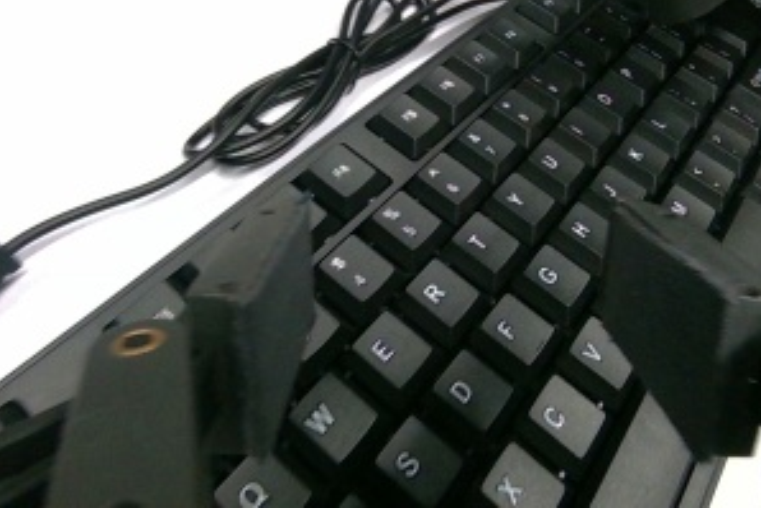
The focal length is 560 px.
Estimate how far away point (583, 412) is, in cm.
12.2
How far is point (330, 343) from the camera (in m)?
0.122
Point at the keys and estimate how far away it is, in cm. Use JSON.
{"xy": [471, 305], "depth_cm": 13.2}
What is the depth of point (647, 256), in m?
0.083
